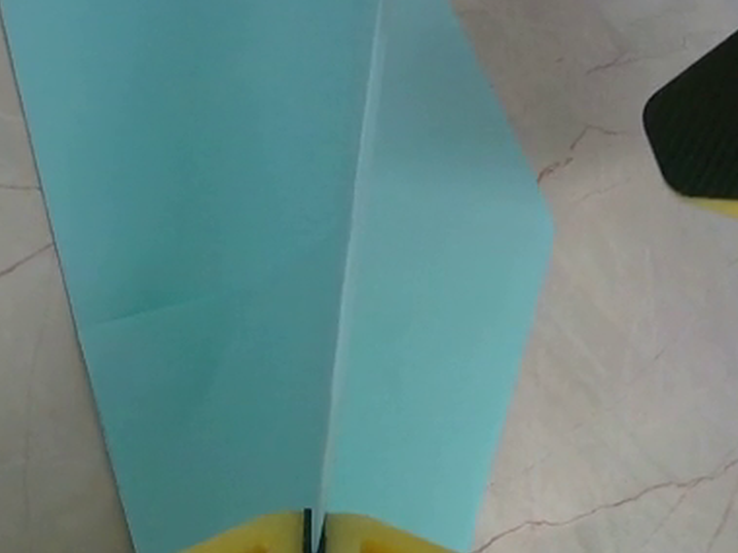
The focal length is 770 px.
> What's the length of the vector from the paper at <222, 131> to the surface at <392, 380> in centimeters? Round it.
5 centimeters
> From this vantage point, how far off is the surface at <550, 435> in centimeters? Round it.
15 centimeters
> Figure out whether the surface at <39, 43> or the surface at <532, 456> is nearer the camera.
The surface at <39, 43>
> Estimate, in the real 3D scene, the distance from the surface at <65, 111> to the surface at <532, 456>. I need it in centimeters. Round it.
10 centimeters
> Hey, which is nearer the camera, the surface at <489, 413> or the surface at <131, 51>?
The surface at <131, 51>
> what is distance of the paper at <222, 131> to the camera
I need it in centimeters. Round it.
13 centimeters
